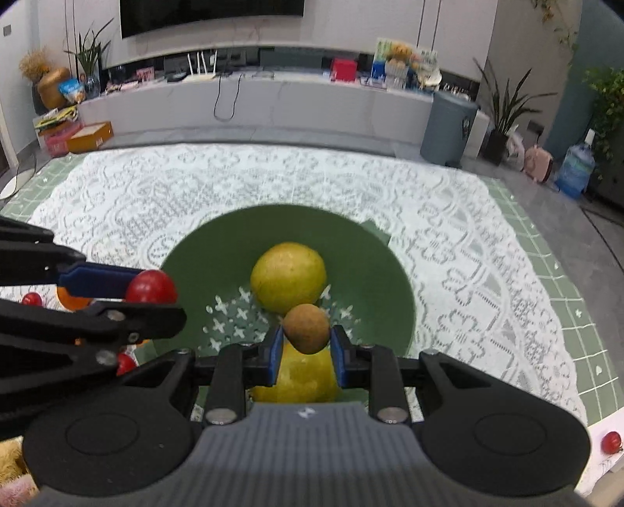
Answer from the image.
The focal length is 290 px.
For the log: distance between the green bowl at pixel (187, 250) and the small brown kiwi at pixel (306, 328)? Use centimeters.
14.8 centimeters

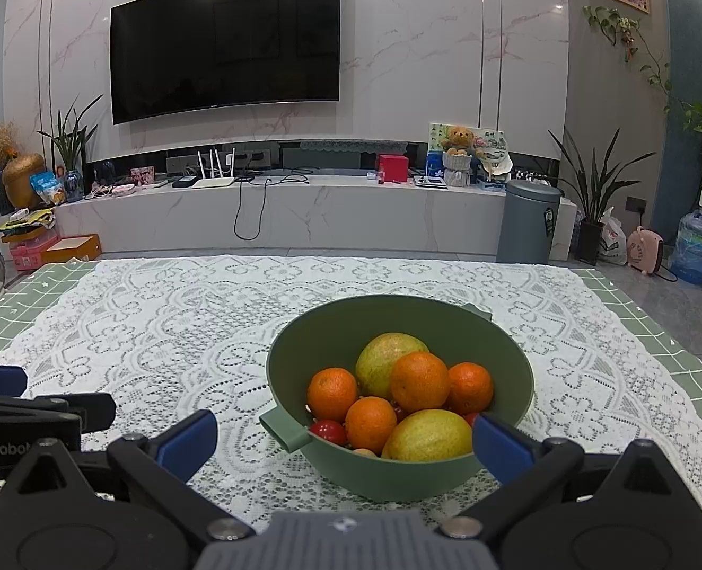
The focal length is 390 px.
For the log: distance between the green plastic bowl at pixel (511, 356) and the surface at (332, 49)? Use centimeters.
180.8 centimeters

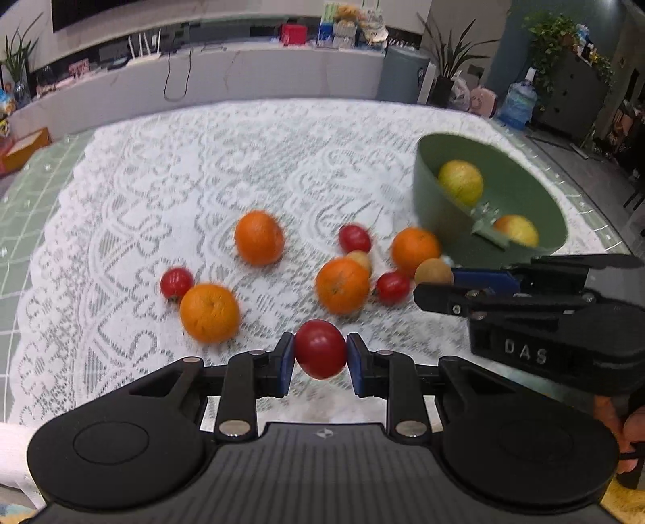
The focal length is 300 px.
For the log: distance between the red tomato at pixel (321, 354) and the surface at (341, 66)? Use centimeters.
182.5 centimeters

